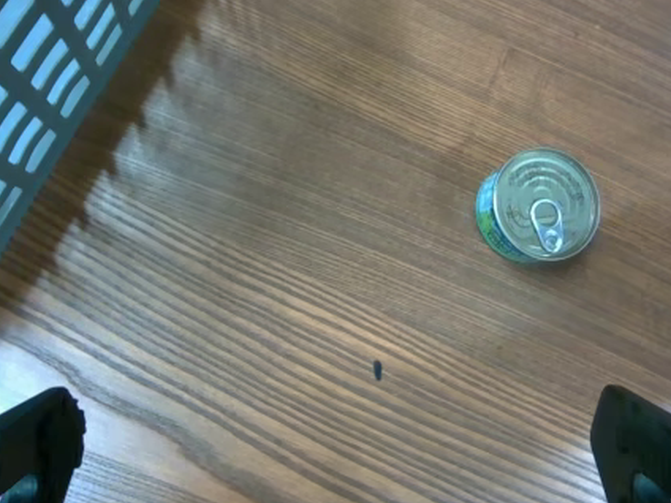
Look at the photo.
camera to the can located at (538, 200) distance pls 33.7cm.
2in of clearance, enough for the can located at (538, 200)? Nope.
